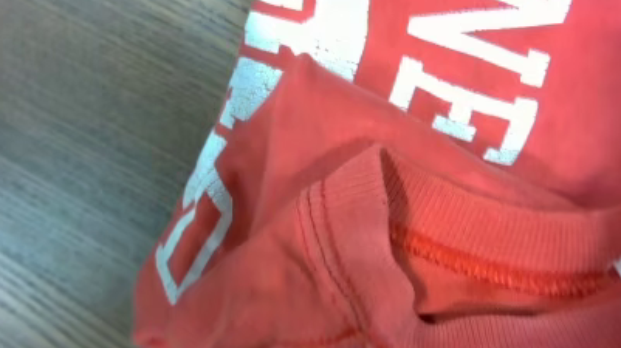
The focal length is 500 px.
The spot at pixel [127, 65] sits 19.1 centimeters from the camera.
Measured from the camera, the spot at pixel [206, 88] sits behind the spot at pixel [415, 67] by 5.2 centimeters.
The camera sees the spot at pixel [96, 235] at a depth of 19.9 centimeters.
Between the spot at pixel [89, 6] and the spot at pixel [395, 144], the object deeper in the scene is the spot at pixel [89, 6].
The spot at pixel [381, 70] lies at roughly 13.7 centimeters from the camera.
